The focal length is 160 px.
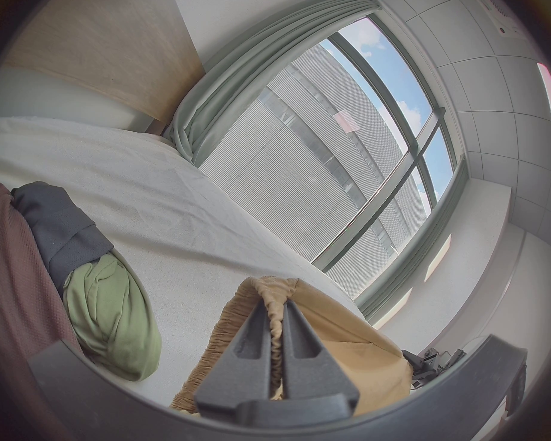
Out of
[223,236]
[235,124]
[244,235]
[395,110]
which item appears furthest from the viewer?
[395,110]

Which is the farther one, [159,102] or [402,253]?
[402,253]

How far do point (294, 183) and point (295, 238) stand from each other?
0.459 meters

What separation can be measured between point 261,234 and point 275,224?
0.397m

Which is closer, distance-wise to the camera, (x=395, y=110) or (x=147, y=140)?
(x=147, y=140)

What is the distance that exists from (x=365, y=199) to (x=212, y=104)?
4.693ft

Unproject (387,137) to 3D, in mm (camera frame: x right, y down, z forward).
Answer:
(1095, -797, 1194)

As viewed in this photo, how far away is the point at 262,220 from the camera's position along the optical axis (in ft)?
3.914

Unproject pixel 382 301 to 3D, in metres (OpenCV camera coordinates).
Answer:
(1.287, 0.974, 1.515)

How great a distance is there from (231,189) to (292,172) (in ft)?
1.521

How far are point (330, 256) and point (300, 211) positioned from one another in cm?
50.9

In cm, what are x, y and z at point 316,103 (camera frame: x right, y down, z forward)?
(31.8, -89.1, 99.4)

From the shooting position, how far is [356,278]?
1.476 m

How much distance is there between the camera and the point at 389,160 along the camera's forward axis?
126.9 cm

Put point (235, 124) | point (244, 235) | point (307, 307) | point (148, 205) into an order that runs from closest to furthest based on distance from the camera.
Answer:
point (307, 307)
point (148, 205)
point (244, 235)
point (235, 124)

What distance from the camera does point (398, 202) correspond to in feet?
4.279

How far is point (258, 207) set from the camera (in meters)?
1.156

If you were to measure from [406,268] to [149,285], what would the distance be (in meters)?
2.207

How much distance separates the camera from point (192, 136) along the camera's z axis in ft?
2.542

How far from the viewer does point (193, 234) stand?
35.2 centimetres

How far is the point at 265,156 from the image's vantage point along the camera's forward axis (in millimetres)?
1055

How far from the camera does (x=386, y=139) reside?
1.195m
